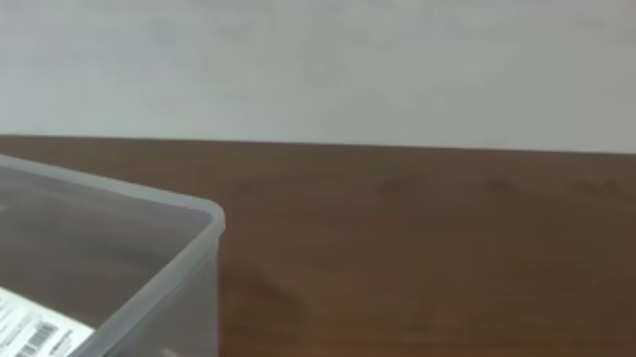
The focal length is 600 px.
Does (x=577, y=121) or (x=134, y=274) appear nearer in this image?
(x=134, y=274)

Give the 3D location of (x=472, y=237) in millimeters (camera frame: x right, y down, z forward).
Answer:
(117, 46, 465)

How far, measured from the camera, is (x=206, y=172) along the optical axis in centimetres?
56.6

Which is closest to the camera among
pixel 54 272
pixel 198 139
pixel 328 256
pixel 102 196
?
pixel 102 196

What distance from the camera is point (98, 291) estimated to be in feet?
1.239

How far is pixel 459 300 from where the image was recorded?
395 millimetres

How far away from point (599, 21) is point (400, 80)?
179 mm

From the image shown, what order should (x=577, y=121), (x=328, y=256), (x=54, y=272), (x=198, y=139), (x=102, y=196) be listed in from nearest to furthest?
(x=102, y=196) → (x=54, y=272) → (x=328, y=256) → (x=577, y=121) → (x=198, y=139)

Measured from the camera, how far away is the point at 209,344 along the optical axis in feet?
1.066

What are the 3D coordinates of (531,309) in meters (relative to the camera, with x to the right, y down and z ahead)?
(0.136, 0.085, 0.388)

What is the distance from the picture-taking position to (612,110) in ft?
1.936

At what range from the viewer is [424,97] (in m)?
0.598

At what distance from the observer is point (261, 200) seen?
20.35 inches

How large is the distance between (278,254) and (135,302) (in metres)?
0.207

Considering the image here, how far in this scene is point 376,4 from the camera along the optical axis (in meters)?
0.563

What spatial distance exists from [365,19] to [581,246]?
274 millimetres

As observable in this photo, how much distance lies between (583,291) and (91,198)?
32.1 cm

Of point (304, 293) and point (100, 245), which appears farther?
point (304, 293)

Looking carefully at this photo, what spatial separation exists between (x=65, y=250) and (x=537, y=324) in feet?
0.992

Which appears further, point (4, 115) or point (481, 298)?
point (4, 115)

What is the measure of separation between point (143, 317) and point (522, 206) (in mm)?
366

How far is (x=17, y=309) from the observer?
0.302 m

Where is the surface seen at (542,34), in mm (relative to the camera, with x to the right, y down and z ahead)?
(201, -128, 564)
